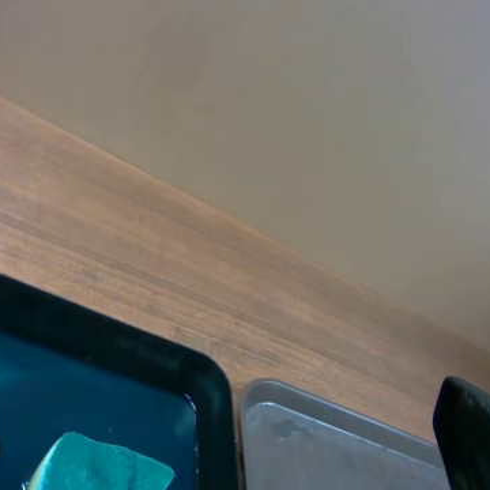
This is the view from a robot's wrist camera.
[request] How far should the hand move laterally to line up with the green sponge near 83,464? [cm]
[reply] The lateral move that lines the hand up with the green sponge near 83,464 is 6.3 cm to the left.
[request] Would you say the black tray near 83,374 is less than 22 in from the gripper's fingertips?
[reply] Yes.
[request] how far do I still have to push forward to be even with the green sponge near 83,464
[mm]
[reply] The axial distance from the jaws to the green sponge near 83,464 is 74 mm.
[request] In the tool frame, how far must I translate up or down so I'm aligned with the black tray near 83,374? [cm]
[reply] The up/down offset of the black tray near 83,374 from the tool axis, in the gripper frame, is 13.3 cm down.
